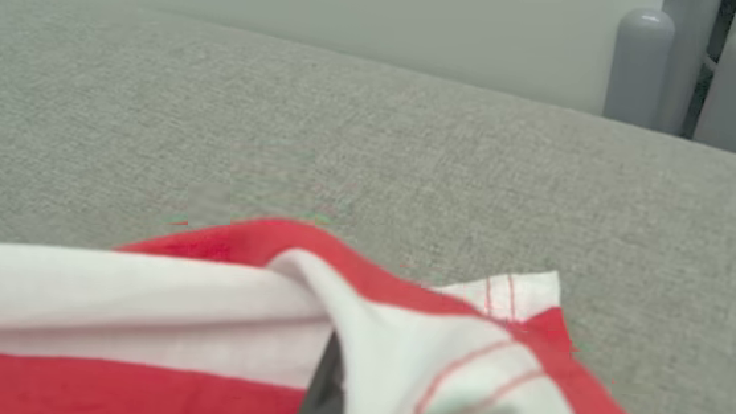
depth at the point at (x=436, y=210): 19 cm
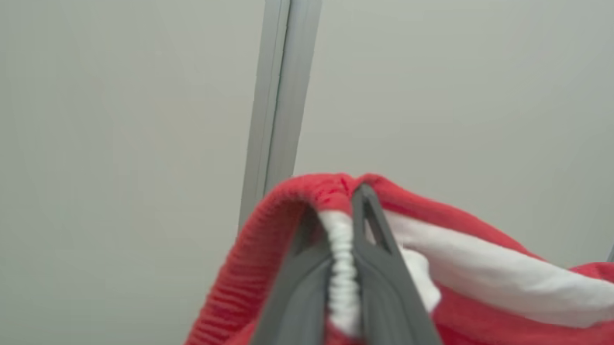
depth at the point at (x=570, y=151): 74 cm
